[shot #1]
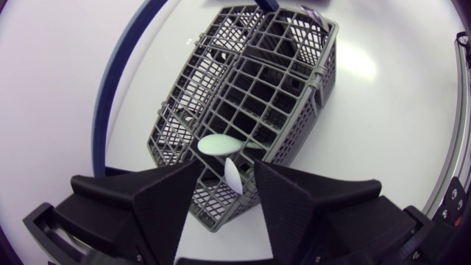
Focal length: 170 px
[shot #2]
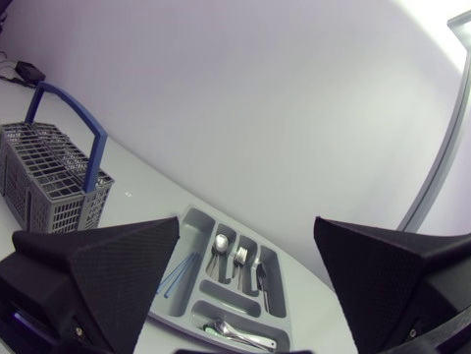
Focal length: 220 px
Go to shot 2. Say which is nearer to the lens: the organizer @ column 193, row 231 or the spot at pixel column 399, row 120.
The organizer @ column 193, row 231, I think.
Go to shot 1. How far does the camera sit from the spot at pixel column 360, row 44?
Roughly 18.0 cm from the viewpoint.
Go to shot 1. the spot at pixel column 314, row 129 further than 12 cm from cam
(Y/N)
Y
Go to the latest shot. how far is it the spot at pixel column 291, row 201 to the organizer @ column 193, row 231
Roughly 39.1 cm in a straight line.
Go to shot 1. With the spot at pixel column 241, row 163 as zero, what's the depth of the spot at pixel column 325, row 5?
8.9 cm.
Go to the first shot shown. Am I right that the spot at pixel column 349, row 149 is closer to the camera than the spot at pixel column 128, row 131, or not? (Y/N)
Y
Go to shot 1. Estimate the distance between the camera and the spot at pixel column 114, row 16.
41.0 cm, roughly.
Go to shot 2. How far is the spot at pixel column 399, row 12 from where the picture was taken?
58.7 cm, roughly.
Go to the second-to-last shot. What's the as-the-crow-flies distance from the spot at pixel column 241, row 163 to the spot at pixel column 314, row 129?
About 13.3 cm.
